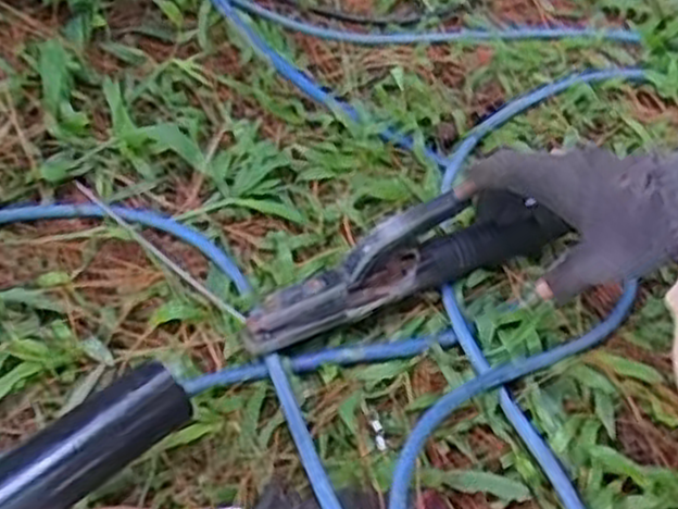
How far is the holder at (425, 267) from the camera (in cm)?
63.4
